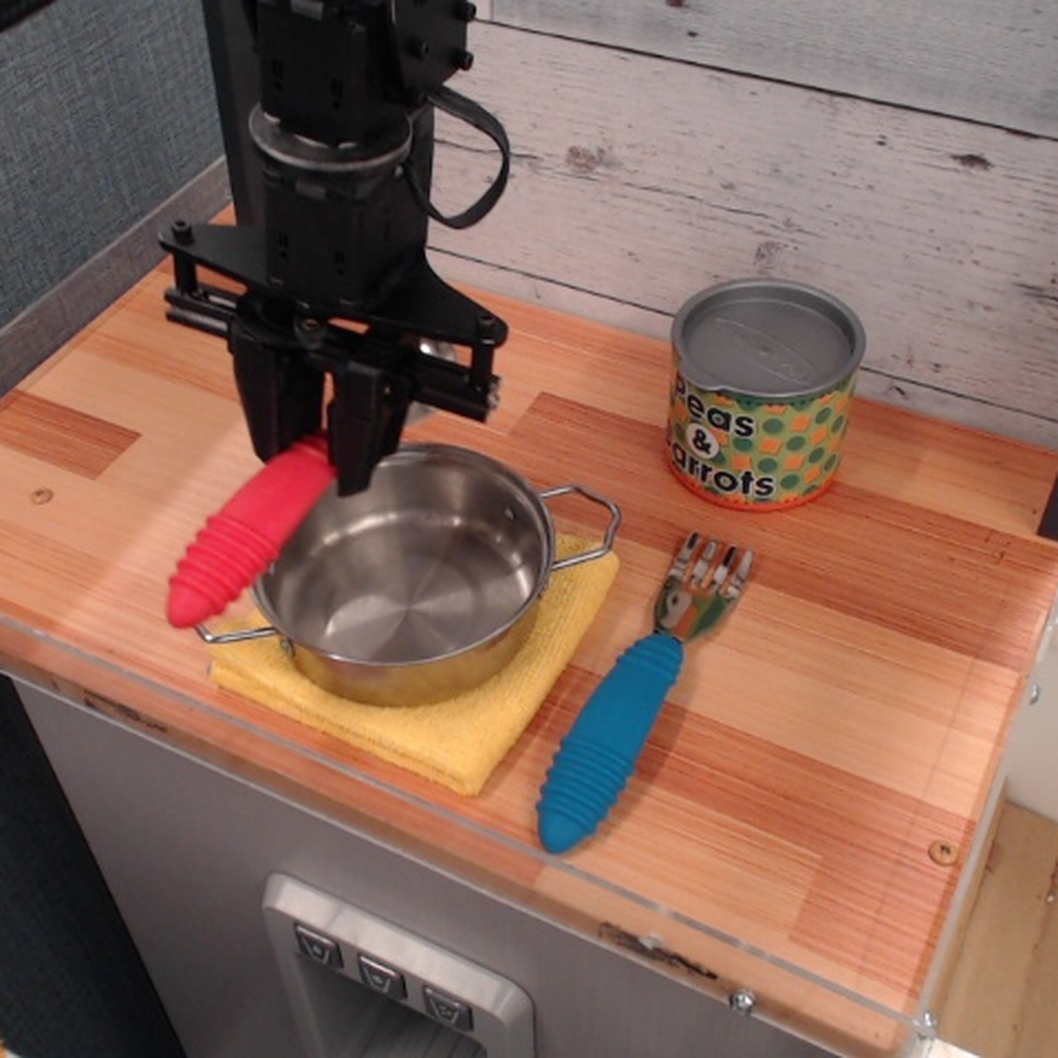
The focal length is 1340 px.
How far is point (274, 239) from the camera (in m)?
0.347
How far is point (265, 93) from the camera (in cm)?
32.2
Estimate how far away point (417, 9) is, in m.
0.304
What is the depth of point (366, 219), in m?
0.336
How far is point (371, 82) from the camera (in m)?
0.313
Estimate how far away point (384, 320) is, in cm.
35.3
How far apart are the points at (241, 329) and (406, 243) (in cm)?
5.1
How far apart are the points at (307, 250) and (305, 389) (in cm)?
6.3
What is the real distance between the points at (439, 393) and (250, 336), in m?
0.054
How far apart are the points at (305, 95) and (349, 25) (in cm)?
2.3
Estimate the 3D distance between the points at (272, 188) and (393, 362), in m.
0.055
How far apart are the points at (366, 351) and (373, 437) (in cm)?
2.5
